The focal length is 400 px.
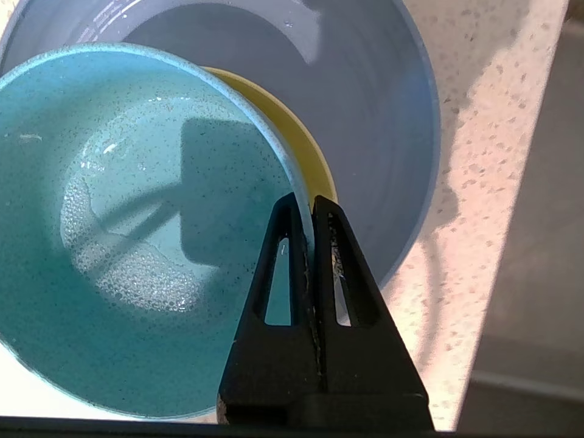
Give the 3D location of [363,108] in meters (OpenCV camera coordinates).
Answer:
(0.034, -0.052, 0.192)

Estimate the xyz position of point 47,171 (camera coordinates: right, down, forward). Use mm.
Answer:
(-94, -18, 146)

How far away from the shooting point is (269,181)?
150 mm

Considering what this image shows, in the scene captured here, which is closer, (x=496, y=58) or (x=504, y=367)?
(x=496, y=58)

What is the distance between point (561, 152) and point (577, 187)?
1.65 inches

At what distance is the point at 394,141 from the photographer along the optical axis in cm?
19.0

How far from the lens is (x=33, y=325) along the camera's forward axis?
0.438 ft

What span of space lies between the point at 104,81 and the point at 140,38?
0.076 metres

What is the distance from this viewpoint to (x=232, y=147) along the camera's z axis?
149mm

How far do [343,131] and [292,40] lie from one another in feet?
0.163

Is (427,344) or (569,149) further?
(569,149)

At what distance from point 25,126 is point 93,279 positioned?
6.4 centimetres

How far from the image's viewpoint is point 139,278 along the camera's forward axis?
159mm

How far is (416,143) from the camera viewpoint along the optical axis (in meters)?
0.188

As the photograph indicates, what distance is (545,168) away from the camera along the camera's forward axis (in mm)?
431

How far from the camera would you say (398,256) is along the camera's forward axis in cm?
18.9

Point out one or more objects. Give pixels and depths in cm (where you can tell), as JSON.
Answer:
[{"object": "speckled teal-blue bowl", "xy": [118, 231], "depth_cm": 15.8}, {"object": "yellow bowl", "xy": [294, 146]}, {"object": "wide grey-blue plate", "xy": [373, 92], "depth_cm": 18.9}]

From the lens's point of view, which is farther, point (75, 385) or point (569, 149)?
point (569, 149)
